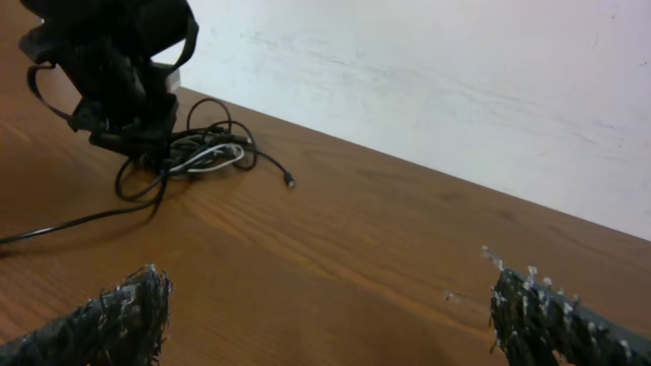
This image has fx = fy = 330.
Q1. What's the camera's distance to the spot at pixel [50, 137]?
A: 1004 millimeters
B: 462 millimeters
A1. B

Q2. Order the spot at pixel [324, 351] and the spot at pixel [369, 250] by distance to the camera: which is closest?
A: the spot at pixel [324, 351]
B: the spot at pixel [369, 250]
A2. A

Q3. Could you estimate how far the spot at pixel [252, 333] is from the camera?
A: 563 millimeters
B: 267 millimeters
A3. B

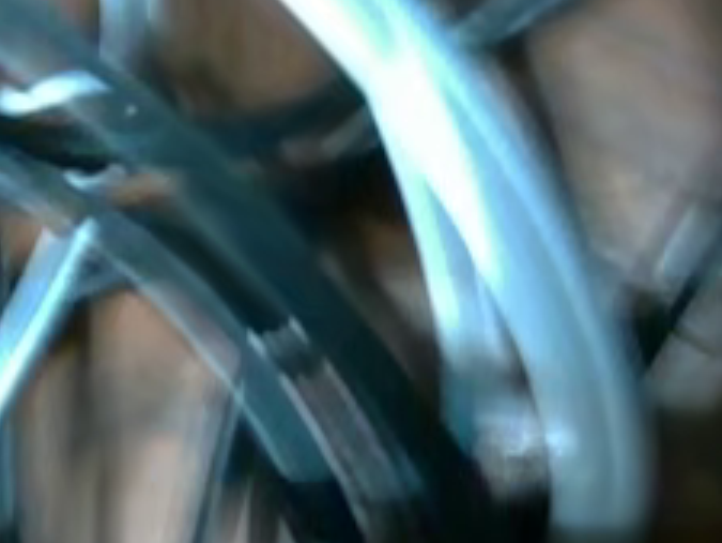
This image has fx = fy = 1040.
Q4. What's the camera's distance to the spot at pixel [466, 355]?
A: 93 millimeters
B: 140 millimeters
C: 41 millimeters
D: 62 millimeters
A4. A

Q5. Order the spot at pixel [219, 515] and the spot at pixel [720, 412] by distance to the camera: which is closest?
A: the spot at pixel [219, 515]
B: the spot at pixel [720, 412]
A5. B

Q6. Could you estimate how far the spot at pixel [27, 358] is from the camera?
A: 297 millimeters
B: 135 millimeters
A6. B

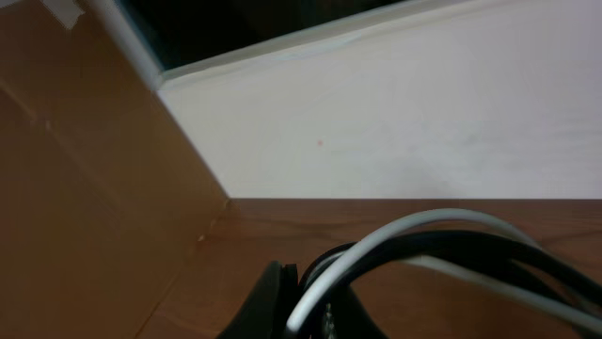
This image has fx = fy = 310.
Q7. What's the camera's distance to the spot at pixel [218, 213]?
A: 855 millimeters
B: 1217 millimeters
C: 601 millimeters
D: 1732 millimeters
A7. A

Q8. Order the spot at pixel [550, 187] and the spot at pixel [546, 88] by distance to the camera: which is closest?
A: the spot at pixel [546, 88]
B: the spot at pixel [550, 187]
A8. A

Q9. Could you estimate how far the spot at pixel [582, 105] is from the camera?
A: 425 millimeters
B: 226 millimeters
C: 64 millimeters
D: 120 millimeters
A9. A

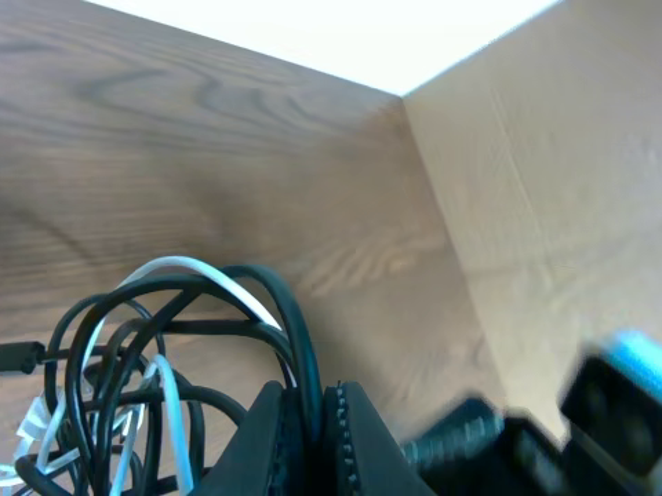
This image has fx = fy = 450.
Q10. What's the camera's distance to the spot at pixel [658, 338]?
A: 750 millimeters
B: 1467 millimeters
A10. A

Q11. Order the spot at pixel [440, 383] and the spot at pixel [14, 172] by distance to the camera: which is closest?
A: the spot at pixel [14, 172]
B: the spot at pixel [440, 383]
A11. A

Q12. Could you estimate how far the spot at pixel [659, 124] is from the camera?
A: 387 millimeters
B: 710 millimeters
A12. B

